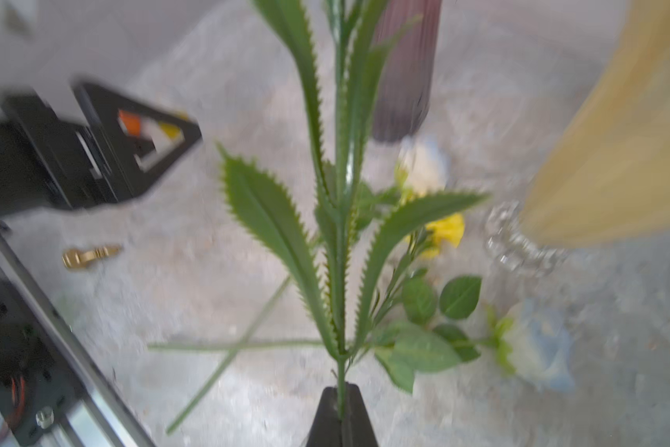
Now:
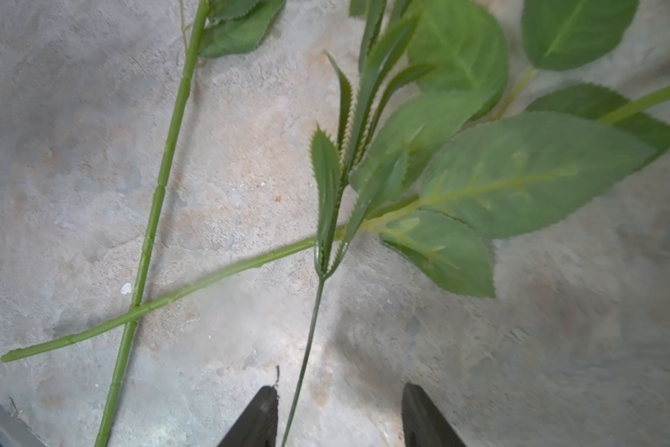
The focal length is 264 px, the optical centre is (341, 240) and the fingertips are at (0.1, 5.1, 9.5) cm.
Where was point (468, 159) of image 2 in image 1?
[413, 339]
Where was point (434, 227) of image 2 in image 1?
[395, 358]
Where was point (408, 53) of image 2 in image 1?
[401, 291]
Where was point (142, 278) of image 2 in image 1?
[250, 329]
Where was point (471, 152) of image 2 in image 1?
[415, 337]
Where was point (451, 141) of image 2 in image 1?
[409, 330]
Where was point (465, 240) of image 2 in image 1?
[405, 367]
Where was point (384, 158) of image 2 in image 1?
[387, 328]
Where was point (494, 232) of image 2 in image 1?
[416, 368]
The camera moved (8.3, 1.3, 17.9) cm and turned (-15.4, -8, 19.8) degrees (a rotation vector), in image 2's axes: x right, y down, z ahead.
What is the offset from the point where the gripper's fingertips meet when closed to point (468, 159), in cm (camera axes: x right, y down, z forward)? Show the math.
Same point in image 1: (413, 339)
Lens distortion: small, but non-square pixels can throw off triangulation
Depth: about 9.3 cm
Right of the camera: about 4.5 cm
Down from the camera: about -2.7 cm
From the fingertips = (right, down, depth) - fingertips = (4.5, -2.7, 9.3) - (0.1, 5.1, 9.5) = (4.4, -7.8, -0.2) cm
Between the fingers? no
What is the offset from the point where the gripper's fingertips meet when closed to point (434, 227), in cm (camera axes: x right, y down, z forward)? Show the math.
Same point in image 1: (395, 358)
Lens distortion: small, but non-square pixels can throw off triangulation
Depth: about 10.4 cm
Right of the camera = (x - centre x) * depth / focal length = (434 - 341) * 10.4 / 264 = 3.7 cm
Down from the camera = (y - centre y) * depth / focal length = (227 - 240) * 10.4 / 264 = -0.5 cm
From the fingertips = (right, down, depth) - fingertips = (3.7, -0.5, 10.4) - (0.1, 5.1, 9.5) = (3.6, -5.6, 0.9) cm
Between the fingers? no
